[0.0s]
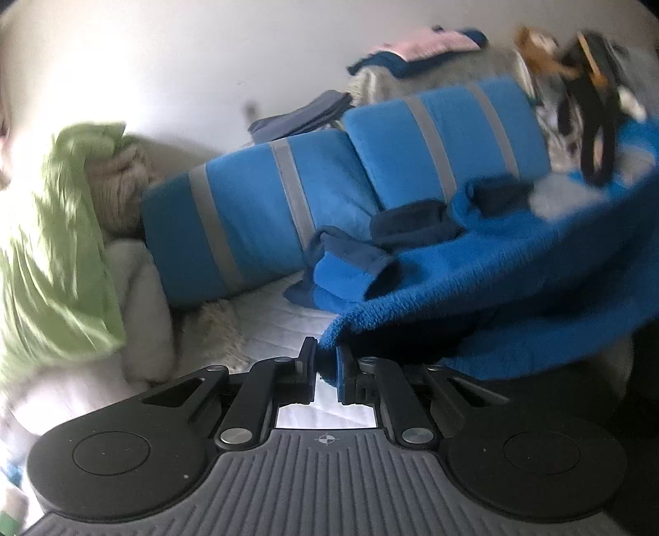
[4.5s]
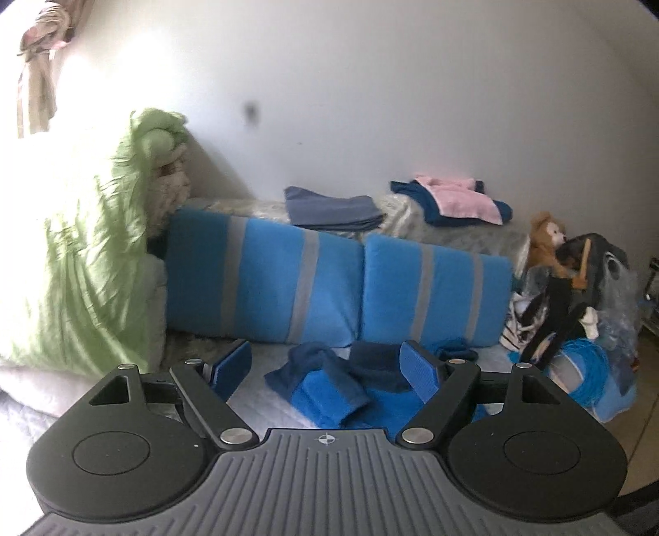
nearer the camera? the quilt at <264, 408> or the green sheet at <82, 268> the green sheet
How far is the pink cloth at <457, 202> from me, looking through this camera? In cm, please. ~90.3 cm
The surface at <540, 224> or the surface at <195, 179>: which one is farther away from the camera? the surface at <540, 224>
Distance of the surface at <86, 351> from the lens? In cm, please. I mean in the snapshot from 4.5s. ~30.8 cm
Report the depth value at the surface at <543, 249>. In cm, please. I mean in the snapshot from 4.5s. ~112.0 cm
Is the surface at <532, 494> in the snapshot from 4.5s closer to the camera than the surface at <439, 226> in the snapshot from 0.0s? yes
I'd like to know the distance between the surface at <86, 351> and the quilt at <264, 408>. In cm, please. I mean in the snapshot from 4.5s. ~39.8 cm
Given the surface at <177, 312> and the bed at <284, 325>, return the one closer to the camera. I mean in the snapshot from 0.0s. the bed at <284, 325>
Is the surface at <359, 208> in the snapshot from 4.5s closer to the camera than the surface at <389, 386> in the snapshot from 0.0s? no
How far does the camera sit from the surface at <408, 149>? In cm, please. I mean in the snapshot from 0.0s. ~65.6 cm
